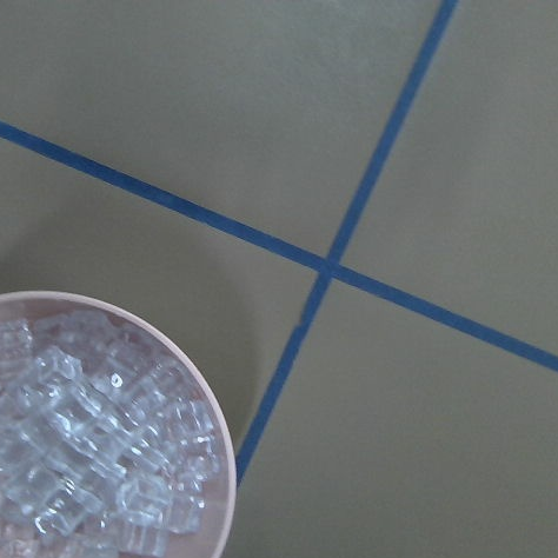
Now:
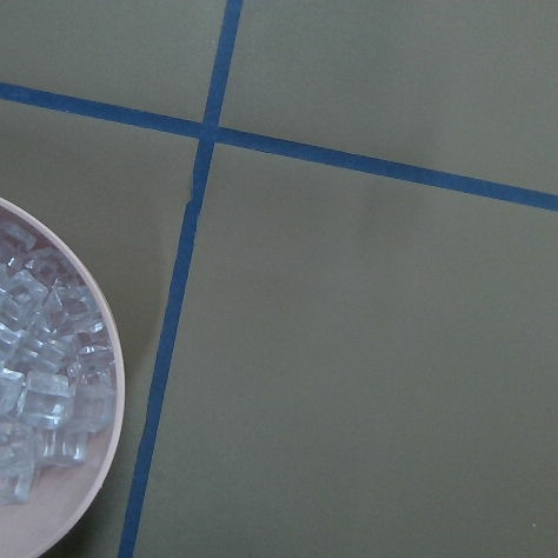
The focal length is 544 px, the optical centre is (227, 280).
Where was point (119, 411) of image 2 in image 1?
[222, 541]
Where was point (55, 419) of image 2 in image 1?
[147, 517]
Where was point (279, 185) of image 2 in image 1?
[383, 329]
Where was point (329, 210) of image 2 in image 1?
[423, 361]
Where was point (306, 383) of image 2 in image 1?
[368, 513]
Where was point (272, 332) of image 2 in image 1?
[347, 461]
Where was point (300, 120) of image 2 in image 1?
[416, 275]
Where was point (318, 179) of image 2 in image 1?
[420, 331]
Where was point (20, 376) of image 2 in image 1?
[124, 472]
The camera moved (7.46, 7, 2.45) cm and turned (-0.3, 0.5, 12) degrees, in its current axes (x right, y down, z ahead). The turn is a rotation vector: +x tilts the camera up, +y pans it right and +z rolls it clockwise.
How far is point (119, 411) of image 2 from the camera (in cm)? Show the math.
In image 1: (222, 541)
Lens distortion: small
Without the rotation = (222, 541) rotated by (0.3, -0.5, -12) degrees = (271, 533)
Disparity in x = 271 - 119 = 152 px
Pixels from centre = 271 - 227 = 44 px
Depth = (focal length * move right - pixels from centre * move ahead) / disparity = (544 * 7.46 - 44 * 2.45) / 152 = (4058.24 - 107.8) / 152 = 3950.44 / 152 = 26.0 cm
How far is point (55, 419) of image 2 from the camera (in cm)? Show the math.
In image 1: (147, 517)
Lens distortion: small
Without the rotation = (147, 517) rotated by (0.3, -0.5, -12) degrees = (193, 526)
Disparity in x = 193 - 55 = 138 px
Pixels from centre = 193 - 227 = -34 px
Depth = (focal length * move right - pixels from centre * move ahead) / disparity = (544 * 7.46 - (-34) * 2.45) / 138 = (4058.24 - (-83.3)) / 138 = 4141.54 / 138 = 30.0 cm
